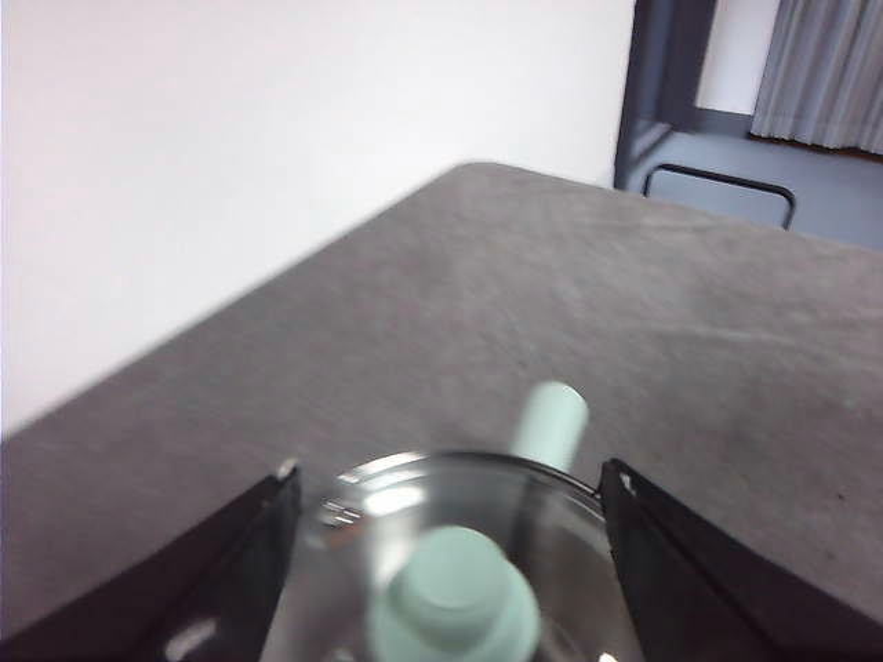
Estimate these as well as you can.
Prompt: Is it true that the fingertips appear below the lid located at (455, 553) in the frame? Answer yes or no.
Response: no

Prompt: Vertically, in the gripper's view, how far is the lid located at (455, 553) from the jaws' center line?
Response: 5.4 cm down

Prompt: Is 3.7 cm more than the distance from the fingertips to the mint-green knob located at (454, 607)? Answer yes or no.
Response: no

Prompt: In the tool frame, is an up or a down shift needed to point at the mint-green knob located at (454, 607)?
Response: down

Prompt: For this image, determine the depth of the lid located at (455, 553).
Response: 18.3 cm

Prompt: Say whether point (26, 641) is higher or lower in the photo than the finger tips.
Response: lower

